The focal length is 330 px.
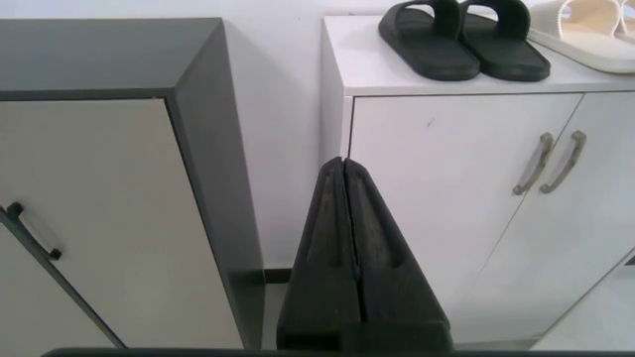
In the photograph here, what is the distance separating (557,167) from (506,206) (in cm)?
8.4

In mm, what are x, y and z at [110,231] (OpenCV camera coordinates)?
(-297, 70, 465)

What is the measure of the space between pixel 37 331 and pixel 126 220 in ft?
1.350

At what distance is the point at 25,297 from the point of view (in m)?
0.555

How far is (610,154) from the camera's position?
1.401 ft

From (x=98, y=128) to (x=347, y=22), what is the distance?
0.366m

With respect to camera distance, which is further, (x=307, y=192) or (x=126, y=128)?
(x=307, y=192)

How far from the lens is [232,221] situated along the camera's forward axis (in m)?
0.611

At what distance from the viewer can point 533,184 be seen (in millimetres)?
455

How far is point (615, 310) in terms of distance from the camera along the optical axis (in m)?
0.739

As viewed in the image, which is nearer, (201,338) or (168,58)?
(168,58)

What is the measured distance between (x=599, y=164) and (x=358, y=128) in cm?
34.7

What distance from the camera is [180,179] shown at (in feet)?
1.353

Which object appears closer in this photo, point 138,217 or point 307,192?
point 138,217

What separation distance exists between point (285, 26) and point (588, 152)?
49.7cm

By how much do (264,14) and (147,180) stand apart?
342 millimetres

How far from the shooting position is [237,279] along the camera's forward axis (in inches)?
24.97

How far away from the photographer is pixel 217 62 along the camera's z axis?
51.3 cm

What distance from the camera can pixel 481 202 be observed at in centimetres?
47.0

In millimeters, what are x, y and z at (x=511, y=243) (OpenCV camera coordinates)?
(326, 101, 537)

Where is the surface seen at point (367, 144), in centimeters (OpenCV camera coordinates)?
(6.2, -4.7, 39.2)
